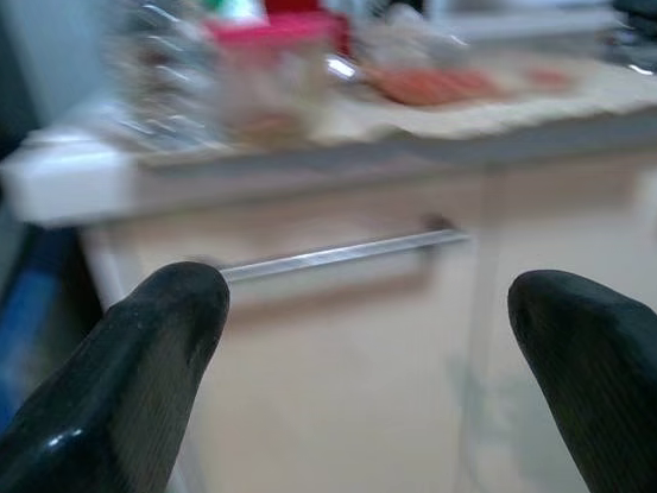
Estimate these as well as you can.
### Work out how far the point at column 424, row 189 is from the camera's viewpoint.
381 mm.

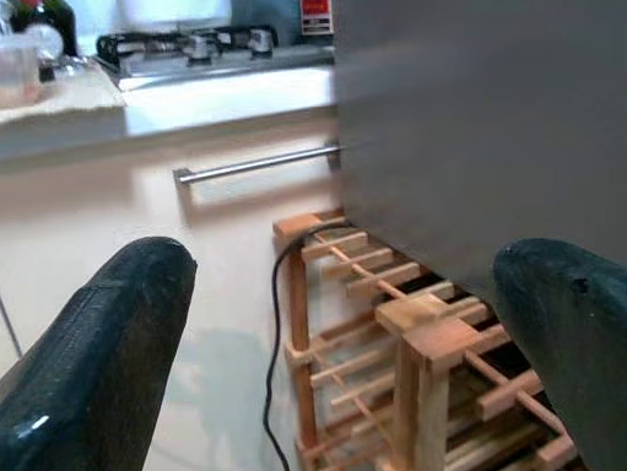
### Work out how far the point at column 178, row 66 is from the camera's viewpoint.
545 mm.

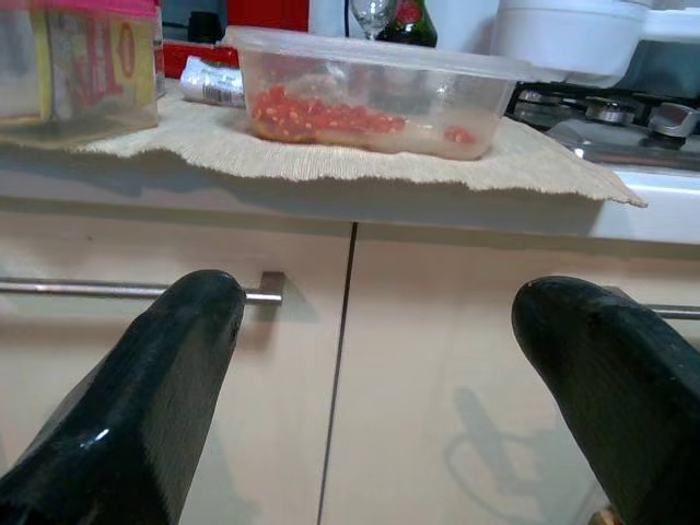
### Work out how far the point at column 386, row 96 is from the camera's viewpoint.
258 mm.

